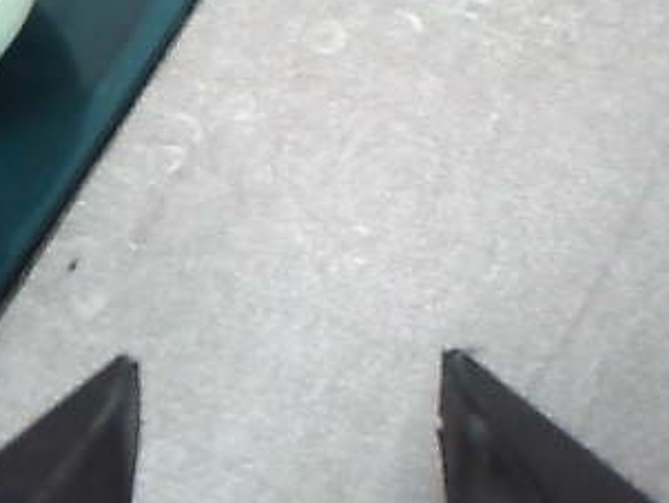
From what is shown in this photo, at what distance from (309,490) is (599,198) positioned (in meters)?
0.130

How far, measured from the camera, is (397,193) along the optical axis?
0.313m

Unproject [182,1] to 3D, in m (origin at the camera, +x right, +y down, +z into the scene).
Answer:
(-0.052, -0.085, 0.333)

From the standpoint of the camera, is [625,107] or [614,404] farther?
[625,107]

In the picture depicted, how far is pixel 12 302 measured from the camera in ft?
0.928

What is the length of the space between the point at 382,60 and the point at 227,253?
0.090 metres

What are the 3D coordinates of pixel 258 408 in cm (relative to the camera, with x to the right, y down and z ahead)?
(-2.1, 4.2, 27.7)

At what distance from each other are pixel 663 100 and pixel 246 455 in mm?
184

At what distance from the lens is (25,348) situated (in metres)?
0.277

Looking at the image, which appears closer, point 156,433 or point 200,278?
point 156,433

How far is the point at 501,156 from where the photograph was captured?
324 millimetres

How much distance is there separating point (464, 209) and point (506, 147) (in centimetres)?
2.9

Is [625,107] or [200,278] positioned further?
[625,107]

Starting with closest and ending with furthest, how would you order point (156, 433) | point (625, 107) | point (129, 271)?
point (156, 433) < point (129, 271) < point (625, 107)

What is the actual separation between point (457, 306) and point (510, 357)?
0.067 ft

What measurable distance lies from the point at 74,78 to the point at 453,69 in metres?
0.127

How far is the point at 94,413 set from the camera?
0.351ft

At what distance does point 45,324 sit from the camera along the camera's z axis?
0.281 meters

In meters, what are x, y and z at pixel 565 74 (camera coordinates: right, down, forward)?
(0.079, -0.061, 0.342)

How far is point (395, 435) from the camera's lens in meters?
0.278

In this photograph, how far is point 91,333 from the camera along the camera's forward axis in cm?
28.1

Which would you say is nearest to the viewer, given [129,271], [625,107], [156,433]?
[156,433]

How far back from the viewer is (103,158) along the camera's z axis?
30.8 cm
